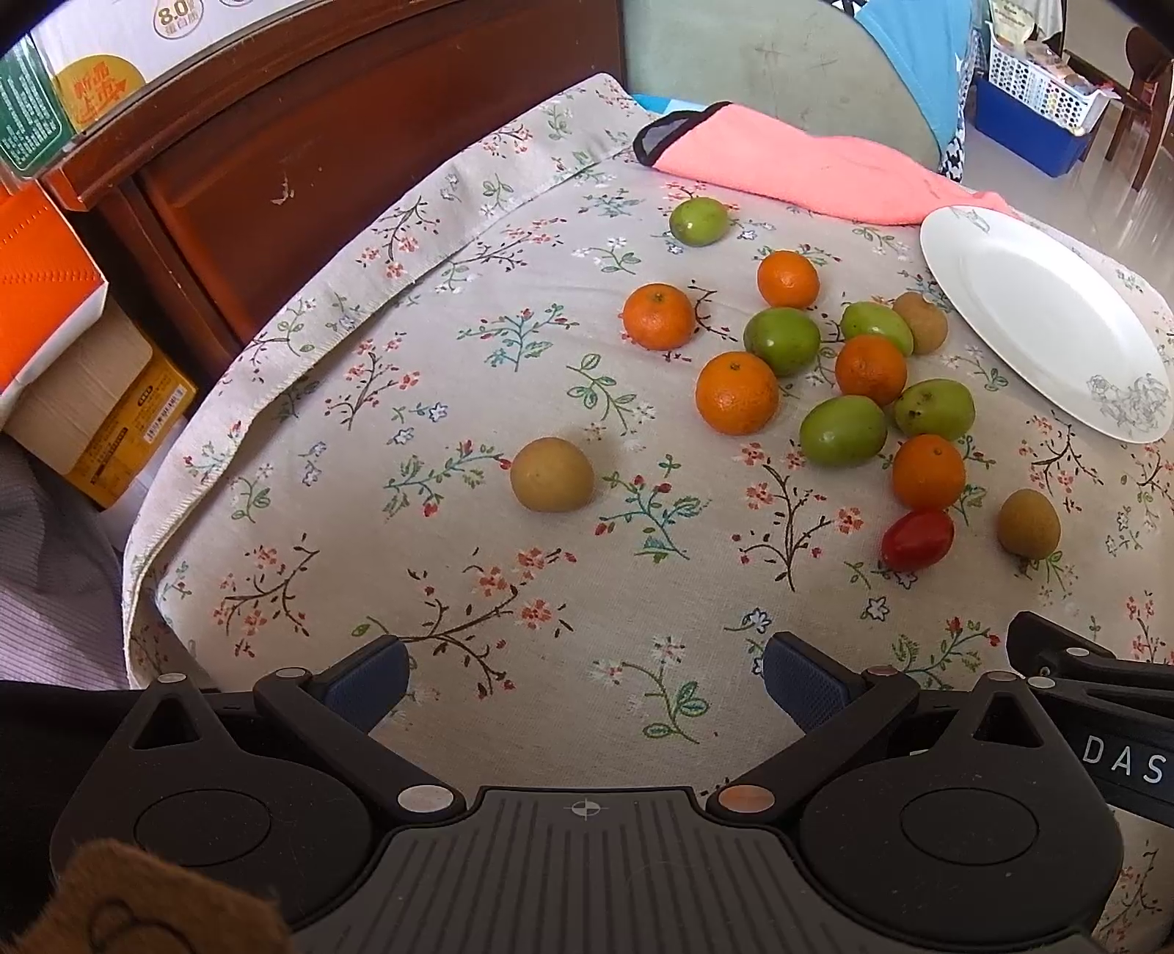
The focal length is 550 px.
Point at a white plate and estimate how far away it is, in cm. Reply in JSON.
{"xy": [1033, 299], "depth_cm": 24.7}
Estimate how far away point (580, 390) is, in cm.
23.8
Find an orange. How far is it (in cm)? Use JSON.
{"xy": [735, 395], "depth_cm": 20.0}
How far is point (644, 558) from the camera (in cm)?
19.8
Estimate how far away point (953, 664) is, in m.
0.164
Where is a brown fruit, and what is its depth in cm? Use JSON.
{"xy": [923, 316], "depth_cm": 21.4}
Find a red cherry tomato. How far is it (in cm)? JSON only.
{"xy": [919, 538], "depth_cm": 17.2}
